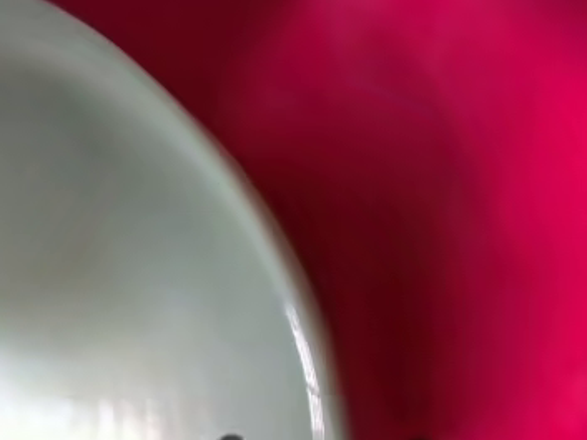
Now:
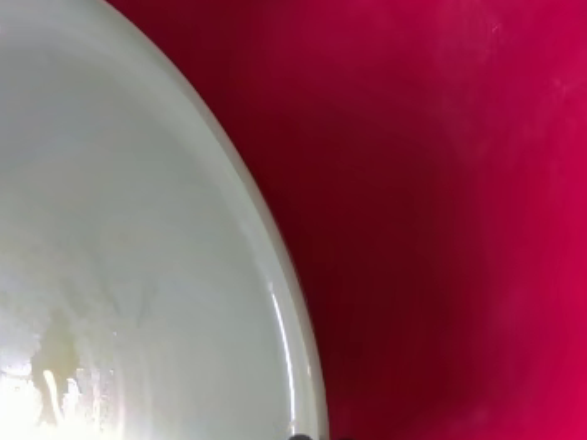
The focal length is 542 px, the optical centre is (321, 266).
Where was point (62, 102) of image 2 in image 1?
[24, 160]
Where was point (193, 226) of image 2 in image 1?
[161, 247]
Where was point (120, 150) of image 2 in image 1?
[82, 192]
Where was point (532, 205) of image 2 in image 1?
[461, 153]
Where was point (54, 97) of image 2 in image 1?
[16, 157]
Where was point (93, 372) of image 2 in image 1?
[110, 402]
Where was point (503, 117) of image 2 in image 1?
[412, 74]
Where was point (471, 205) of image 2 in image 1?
[403, 167]
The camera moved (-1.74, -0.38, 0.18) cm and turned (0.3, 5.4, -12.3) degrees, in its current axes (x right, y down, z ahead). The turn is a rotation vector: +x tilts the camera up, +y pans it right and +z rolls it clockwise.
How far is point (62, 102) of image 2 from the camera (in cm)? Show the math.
Match in image 1: (24, 160)
Lens distortion: small
With the camera's turn undone = (24, 160) rotated by (-0.3, -5.4, 12.3) degrees = (-14, 87)
Shift in x = -14 − 62 = -76 px
Pixels from centre = -14 − 321 = -335 px
Depth = (focal length × move right − pixels from centre × move ahead) ÷ shift = (542 × (-1.74) − (-335) × 0.18) ÷ (-76) = (-943.08 − (-60.3)) ÷ (-76) = -882.78 ÷ (-76) = 11.6 cm
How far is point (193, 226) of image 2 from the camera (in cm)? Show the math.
Match in image 1: (161, 247)
Lens distortion: small
With the camera's turn undone = (161, 247) rotated by (-0.3, -5.4, 12.3) degrees = (112, 209)
Shift in x = 112 − 193 = -81 px
Pixels from centre = 112 − 321 = -209 px
Depth = (focal length × move right − pixels from centre × move ahead) ÷ shift = (542 × (-1.74) − (-209) × 0.18) ÷ (-81) = (-943.08 − (-37.62)) ÷ (-81) = -905.46 ÷ (-81) = 11.2 cm
